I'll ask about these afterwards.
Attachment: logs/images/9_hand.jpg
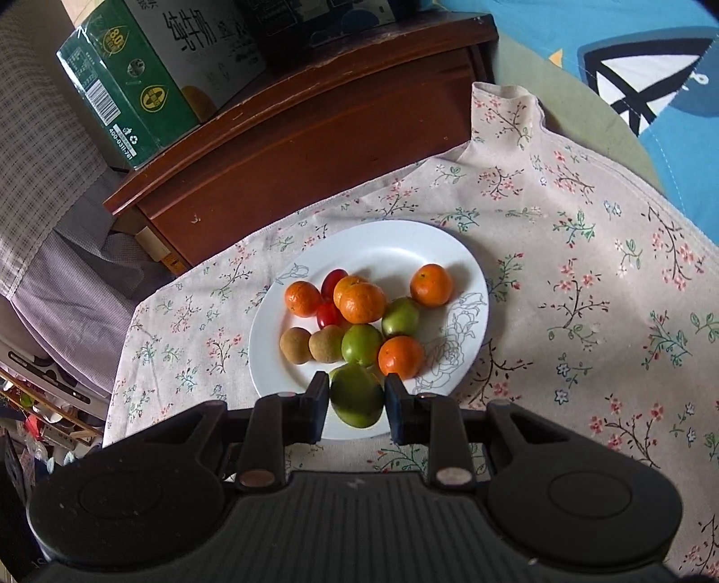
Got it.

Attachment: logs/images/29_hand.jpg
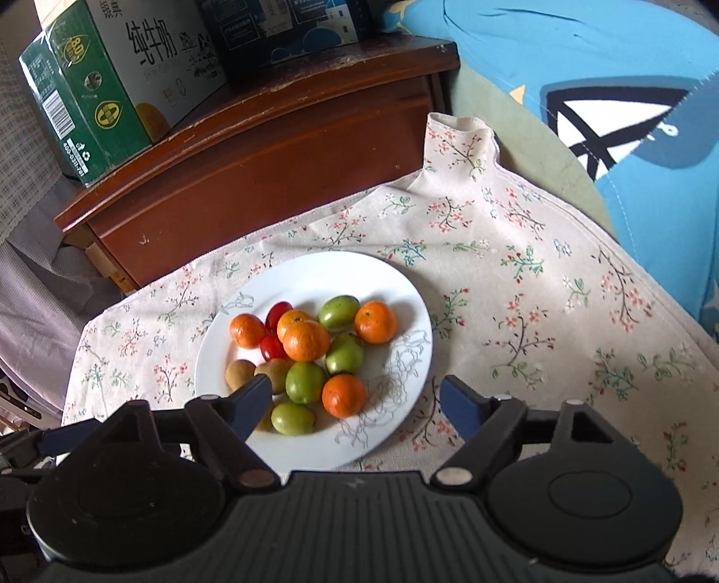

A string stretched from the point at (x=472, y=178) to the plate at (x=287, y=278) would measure 21.4 centimeters.
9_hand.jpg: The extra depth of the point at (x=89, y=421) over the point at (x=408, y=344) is 48.3 centimeters.
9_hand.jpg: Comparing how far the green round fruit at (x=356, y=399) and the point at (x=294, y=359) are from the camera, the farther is the point at (x=294, y=359).
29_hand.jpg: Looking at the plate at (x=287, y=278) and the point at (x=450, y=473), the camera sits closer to the point at (x=450, y=473).
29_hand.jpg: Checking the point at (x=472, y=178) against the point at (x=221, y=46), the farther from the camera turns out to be the point at (x=221, y=46).
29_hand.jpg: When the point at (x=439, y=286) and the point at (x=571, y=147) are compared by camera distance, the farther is the point at (x=439, y=286).
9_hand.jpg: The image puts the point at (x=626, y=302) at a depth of 18.6 centimeters.
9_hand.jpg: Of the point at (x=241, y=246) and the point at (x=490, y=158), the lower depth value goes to the point at (x=490, y=158).
